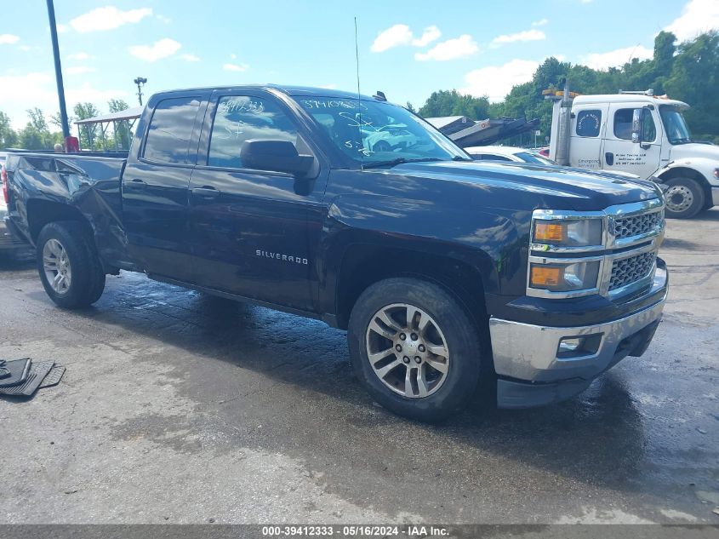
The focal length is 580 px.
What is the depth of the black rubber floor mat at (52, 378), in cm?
401.2
